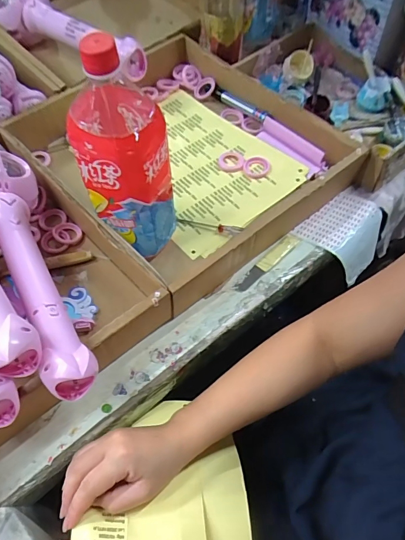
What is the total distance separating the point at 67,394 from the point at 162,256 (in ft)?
0.752

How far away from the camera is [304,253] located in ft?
1.696

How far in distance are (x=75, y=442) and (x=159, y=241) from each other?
0.842ft

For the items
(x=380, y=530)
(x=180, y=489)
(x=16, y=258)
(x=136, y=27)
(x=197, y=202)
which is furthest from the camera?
(x=136, y=27)

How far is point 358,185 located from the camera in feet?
1.954

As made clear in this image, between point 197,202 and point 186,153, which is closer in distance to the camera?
point 197,202

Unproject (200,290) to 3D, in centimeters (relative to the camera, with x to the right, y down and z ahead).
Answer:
(-0.3, 3.2, 46.2)

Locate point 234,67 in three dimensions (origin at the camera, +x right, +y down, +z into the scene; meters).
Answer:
(0.047, -0.298, 0.678)

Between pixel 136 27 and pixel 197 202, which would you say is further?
pixel 136 27

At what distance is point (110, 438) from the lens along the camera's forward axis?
316mm

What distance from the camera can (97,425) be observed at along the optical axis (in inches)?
14.32

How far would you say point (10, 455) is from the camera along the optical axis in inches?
13.43

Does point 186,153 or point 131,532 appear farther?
point 186,153

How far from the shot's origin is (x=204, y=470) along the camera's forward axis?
36.0 centimetres

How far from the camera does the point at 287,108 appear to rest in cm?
63.2

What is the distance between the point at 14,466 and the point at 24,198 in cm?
31.3

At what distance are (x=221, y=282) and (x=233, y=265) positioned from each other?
0.026m

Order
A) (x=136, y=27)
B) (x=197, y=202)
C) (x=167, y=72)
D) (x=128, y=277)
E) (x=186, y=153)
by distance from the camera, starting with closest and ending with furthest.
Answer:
1. (x=128, y=277)
2. (x=197, y=202)
3. (x=186, y=153)
4. (x=167, y=72)
5. (x=136, y=27)

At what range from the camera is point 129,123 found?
0.448 metres

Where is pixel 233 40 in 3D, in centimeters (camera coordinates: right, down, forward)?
(4.6, -35.1, 71.4)

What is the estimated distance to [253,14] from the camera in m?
0.713

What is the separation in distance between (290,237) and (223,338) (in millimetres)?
174

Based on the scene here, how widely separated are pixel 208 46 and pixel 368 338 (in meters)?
0.554
